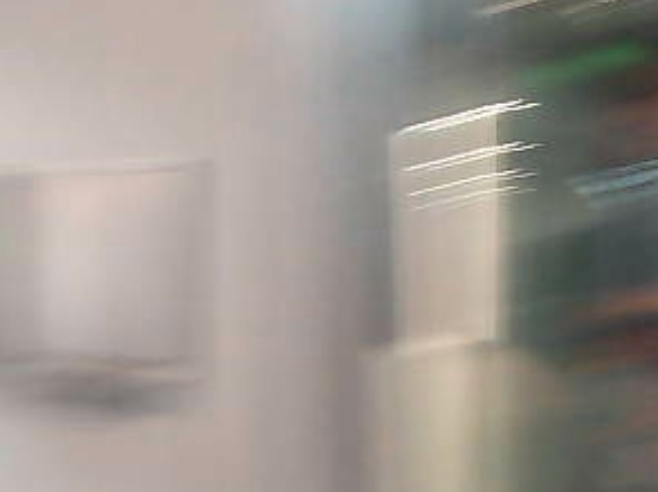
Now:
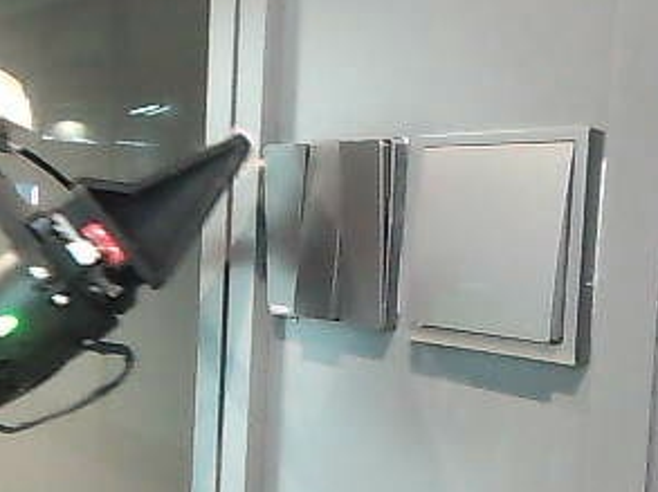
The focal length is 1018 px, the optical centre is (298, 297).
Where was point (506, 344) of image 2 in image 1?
[139, 366]
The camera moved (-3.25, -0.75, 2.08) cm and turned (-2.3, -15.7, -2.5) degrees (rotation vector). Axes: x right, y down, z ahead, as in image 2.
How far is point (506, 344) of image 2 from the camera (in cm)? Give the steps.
Same point in image 1: (139, 366)
Lens distortion: small
Without the rotation = (139, 366) rotated by (2.3, 15.7, 2.5) degrees = (418, 324)
Disparity in x = 418 − 506 = -88 px
Pixels from centre = 418 − 298 = 120 px
Depth = (focal length × move right − pixels from centre × move ahead) ÷ disparity = (1018 × (-3.25) − 120 × 2.08) ÷ (-88) = (-3308.5 − 249.6) ÷ (-88) = -3558.1 ÷ (-88) = 40.4 cm
